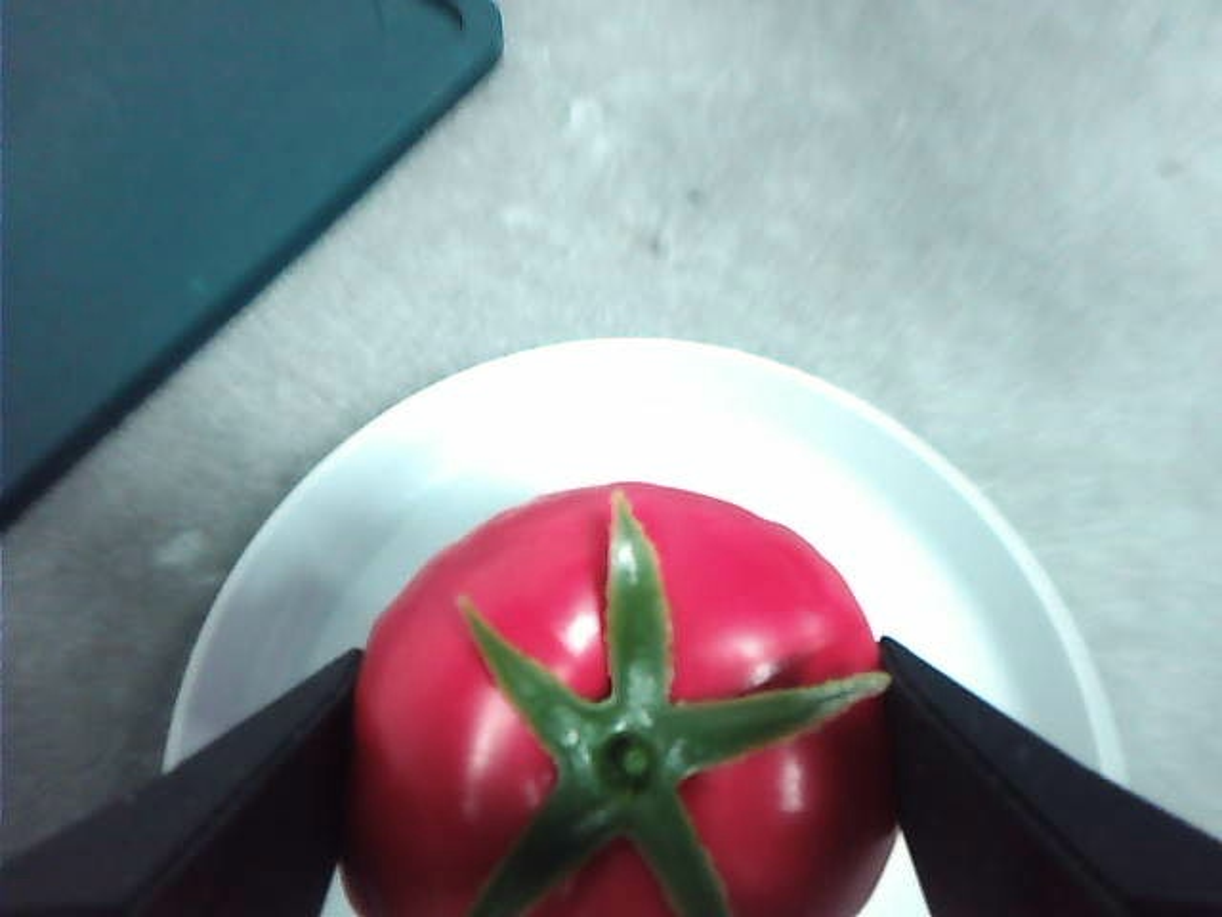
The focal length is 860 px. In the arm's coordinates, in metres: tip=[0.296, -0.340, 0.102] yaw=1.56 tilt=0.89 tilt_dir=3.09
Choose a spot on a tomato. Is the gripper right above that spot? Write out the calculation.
Tomato: pixel (575, 652)
Spot straight below the gripper: (632, 668)
Offset right in the picture ~ -0.008 m
Offset up in the picture ~ -0.003 m
Picture right, in the arm's axes = (cos(yaw), sin(yaw)) = (cos(1.56), sin(1.56)) = (0.011, 1.000)
Picture up, in the arm's axes = (-sin(yaw), cos(yaw)) = (-1.000, 0.011)
Move = offset right * picture right + offset up * picture up = -0.008 * (0.011, 1.000) + (-0.003) * (-1.000, 0.011) = (0.003, -0.008) m
Target = tip + move = (0.296, -0.340) + (0.003, -0.008) = (0.299, -0.348) m
Length of the move = sqrt(0.003**2 + (-0.008)**2) = 0.009 m
Lined up (within 0.02 m)? 0.009 < 0.02, so yes
